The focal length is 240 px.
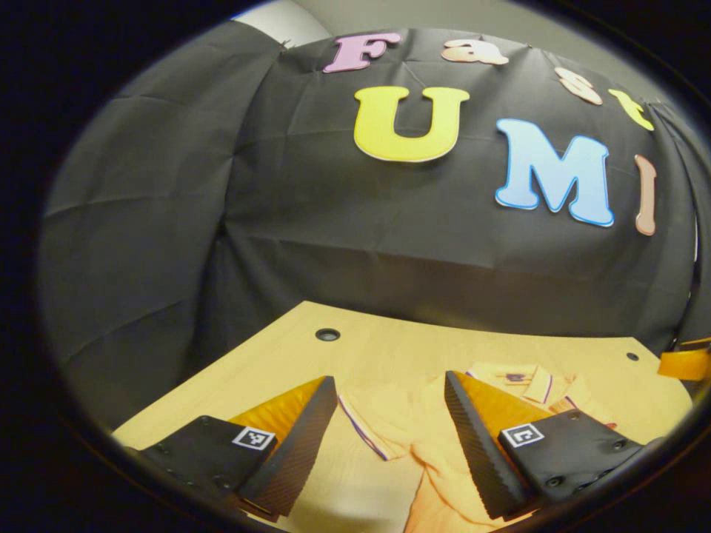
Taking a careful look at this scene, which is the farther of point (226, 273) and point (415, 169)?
point (226, 273)

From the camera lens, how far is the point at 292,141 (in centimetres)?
49.1

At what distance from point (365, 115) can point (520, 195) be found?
37.4 centimetres

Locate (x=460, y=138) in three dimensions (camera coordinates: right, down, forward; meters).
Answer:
(0.199, -0.299, 0.378)

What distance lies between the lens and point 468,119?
359 mm

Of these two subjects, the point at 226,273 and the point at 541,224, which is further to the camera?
the point at 226,273

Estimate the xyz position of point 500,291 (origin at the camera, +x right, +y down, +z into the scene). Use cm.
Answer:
(29.5, 5.7, 41.8)

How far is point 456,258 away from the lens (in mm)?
436

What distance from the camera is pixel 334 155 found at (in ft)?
1.543

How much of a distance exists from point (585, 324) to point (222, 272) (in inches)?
39.59

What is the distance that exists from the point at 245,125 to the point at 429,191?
1.863ft

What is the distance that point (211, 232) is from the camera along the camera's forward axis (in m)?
0.578

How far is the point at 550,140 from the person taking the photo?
0.299 m

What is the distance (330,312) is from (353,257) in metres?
0.139

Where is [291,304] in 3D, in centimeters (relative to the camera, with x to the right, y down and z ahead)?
(-16.4, 10.7, 57.7)

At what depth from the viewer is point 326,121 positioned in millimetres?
454

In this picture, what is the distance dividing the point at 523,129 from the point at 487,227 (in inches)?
10.76

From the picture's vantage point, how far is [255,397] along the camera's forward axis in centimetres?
22.2

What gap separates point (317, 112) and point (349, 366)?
0.604 meters

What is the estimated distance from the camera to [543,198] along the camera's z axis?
0.346 m

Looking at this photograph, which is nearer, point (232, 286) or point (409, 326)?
point (409, 326)
